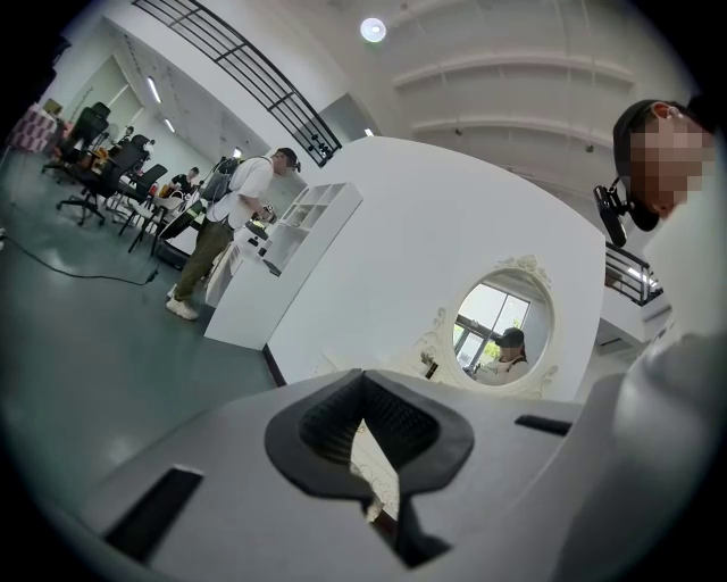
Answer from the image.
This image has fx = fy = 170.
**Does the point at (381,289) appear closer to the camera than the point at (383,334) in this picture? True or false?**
False

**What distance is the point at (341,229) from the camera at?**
1681 millimeters

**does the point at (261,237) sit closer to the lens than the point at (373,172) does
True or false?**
False

